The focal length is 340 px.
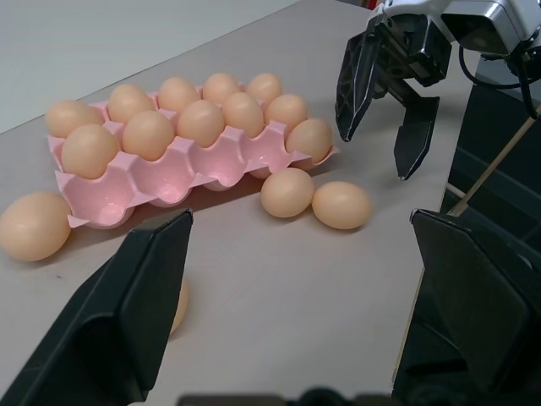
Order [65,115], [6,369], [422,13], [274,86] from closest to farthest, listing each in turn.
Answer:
[6,369] → [422,13] → [65,115] → [274,86]

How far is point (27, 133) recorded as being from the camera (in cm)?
30.3

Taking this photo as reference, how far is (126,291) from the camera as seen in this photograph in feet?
0.20

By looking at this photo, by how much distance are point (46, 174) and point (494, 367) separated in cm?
31.4

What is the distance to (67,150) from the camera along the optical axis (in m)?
0.24

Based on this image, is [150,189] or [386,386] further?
[150,189]

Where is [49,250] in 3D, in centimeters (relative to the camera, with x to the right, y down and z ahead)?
(-14.0, 2.9, 20.8)

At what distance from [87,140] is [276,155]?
0.496 ft

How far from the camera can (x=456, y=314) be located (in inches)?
3.12

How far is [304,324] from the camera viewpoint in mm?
215

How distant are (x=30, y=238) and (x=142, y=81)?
257mm

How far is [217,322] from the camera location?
20.8 centimetres

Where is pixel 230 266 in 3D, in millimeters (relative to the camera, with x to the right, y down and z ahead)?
(-28, 44, 237)

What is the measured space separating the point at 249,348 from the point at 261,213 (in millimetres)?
111

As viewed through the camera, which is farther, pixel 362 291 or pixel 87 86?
pixel 87 86

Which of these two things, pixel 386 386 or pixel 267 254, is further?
pixel 267 254

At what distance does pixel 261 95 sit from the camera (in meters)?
0.34

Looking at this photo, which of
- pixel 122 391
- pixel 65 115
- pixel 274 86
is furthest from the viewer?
pixel 274 86

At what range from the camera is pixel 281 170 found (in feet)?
0.88

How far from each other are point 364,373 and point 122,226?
19.5 cm

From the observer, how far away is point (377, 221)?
28.8cm

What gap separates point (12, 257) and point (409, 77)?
31.7 centimetres

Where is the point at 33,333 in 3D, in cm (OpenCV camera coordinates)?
(-13.6, 7.4, 18.8)
